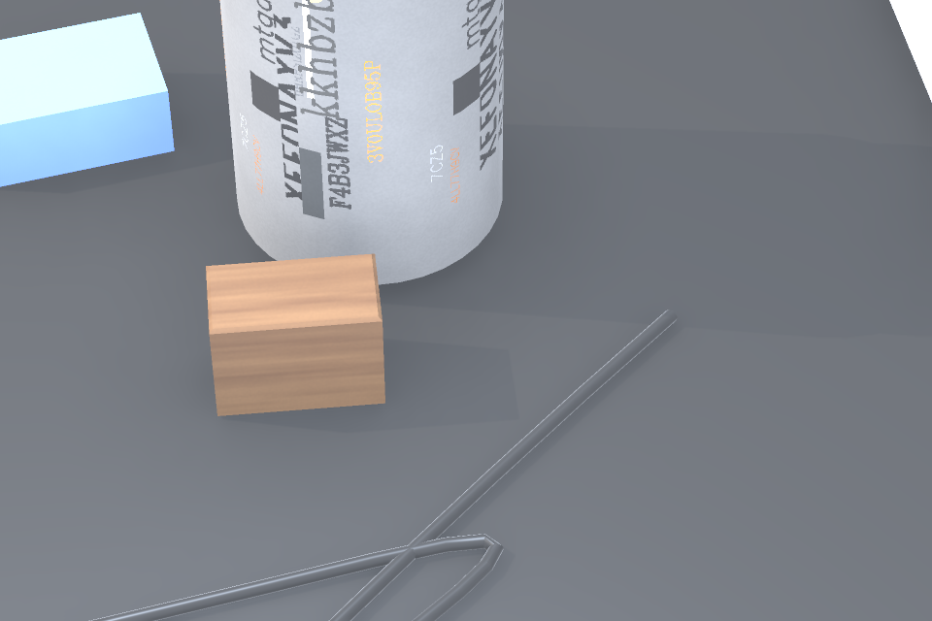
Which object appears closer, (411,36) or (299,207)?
(411,36)

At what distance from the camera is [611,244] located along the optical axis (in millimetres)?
713

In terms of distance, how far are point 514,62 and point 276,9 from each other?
0.140m

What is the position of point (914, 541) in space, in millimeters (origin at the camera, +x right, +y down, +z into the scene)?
(105, 54, 642)

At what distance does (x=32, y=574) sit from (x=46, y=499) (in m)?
0.023

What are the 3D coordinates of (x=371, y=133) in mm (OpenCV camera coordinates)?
(-23, -43, 657)

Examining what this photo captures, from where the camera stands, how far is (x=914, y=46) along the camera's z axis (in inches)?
30.03

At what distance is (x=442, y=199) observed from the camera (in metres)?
0.680

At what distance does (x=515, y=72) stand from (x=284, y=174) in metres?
0.109

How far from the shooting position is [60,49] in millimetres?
735

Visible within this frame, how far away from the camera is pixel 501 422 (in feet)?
2.194

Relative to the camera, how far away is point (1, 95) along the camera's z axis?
72.2 centimetres

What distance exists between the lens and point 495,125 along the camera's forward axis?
686mm

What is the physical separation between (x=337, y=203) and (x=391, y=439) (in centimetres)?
6.0

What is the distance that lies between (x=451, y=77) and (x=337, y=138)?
0.031m

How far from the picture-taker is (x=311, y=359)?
658 mm

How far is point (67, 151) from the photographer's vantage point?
72.7 cm

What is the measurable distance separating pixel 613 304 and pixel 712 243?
35mm

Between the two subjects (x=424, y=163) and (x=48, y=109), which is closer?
(x=424, y=163)

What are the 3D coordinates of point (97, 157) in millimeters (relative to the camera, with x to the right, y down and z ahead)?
(-99, -41, 732)
